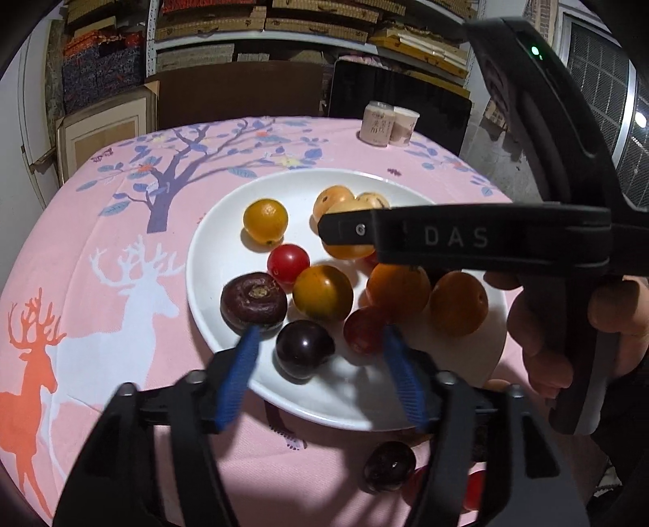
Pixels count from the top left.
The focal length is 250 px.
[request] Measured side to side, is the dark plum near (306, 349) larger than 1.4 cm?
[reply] yes
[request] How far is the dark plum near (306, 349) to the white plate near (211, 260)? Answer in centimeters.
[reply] about 9.6 cm
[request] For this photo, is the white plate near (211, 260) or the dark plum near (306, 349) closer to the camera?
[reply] the dark plum
